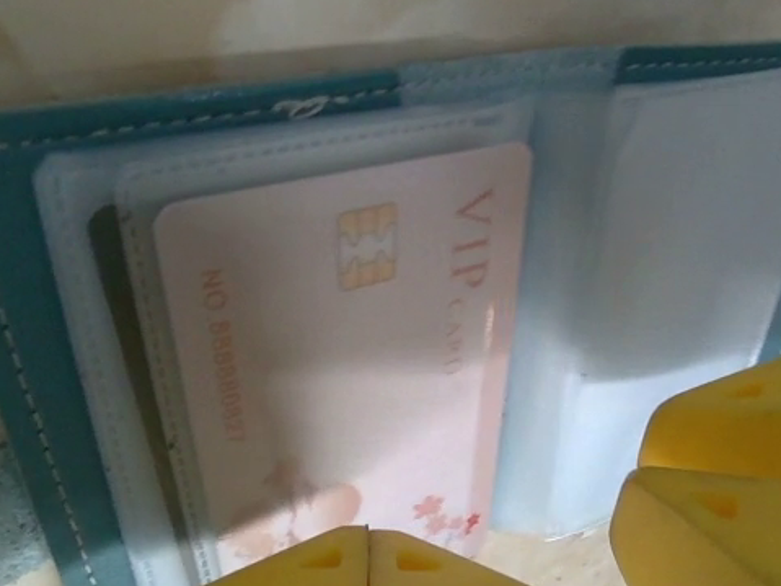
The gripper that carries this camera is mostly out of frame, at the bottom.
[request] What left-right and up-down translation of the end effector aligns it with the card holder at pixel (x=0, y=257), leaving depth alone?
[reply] Approximately 4.0cm to the left and 4.8cm up.
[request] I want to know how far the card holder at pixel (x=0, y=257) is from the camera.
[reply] It's roughly 6.9cm from the lens.
